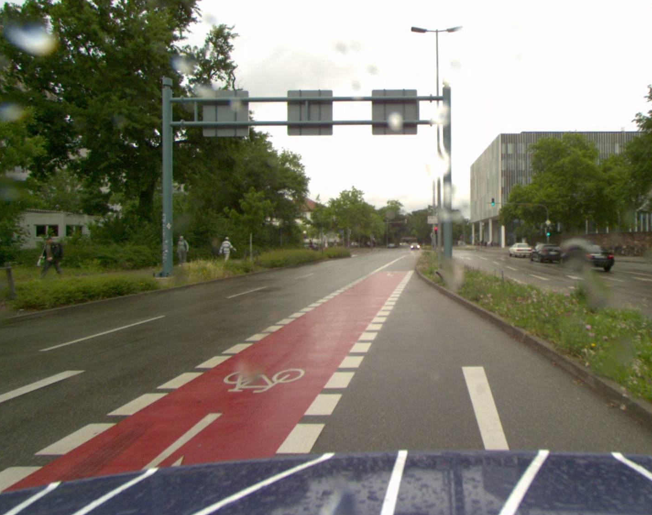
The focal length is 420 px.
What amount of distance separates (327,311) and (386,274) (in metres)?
9.80

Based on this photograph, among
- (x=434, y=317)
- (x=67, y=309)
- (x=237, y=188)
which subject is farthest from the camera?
(x=237, y=188)

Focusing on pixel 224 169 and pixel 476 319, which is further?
pixel 224 169

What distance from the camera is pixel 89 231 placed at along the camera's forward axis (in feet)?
141

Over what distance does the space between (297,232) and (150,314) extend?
43023 millimetres

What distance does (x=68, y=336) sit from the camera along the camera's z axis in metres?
9.26

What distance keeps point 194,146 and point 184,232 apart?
23.3 ft

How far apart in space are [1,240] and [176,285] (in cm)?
863

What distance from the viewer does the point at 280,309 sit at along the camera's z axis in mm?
11155

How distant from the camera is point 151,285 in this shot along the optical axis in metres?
15.2

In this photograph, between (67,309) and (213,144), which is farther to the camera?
(213,144)

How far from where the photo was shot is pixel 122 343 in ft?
27.3

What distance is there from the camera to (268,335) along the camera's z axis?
8082mm

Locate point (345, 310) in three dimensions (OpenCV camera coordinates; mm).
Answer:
(566, 1285, 10330)

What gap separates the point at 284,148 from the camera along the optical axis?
6061cm

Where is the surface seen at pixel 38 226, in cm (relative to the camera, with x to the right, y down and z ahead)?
(-2368, -272, 4074)

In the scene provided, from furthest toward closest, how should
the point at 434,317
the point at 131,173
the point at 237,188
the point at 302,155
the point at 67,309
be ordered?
1. the point at 302,155
2. the point at 237,188
3. the point at 131,173
4. the point at 67,309
5. the point at 434,317

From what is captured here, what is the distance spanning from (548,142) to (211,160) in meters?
42.8

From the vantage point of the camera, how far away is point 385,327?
8.10 meters

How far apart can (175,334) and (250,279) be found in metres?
11.7

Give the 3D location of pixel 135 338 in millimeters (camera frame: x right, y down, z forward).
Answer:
(-3399, 1491, 8638)

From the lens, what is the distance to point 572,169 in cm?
4481

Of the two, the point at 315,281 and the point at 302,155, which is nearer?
the point at 315,281
